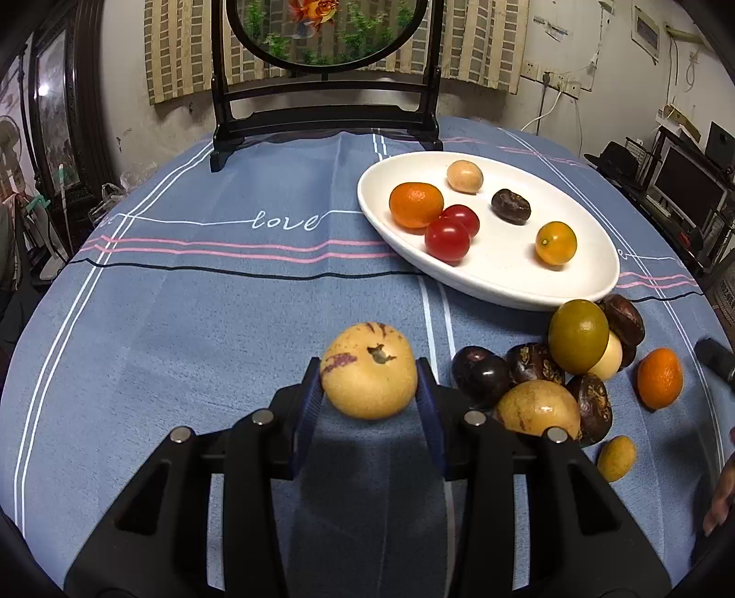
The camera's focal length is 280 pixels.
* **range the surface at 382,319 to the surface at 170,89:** 1.243 m
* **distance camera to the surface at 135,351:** 0.140 m
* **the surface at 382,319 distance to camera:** 0.173 m
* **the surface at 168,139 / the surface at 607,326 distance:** 1.463 m
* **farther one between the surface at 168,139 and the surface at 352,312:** the surface at 168,139
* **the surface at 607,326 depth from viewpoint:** 0.111 m
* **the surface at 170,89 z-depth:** 0.685 m
